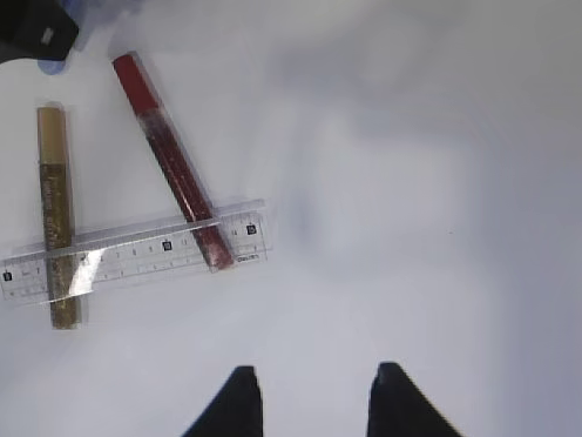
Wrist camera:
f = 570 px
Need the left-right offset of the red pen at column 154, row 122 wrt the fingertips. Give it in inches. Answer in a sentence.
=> The TCP must translate sideways to align with the red pen at column 154, row 122, by 3.3 inches left.
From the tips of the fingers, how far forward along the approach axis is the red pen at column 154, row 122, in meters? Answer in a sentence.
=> The approach-axis offset between the TCP and the red pen at column 154, row 122 is 0.231 meters.
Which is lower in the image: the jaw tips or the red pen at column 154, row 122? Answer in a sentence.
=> In the image, the jaw tips appear lower than the red pen at column 154, row 122.
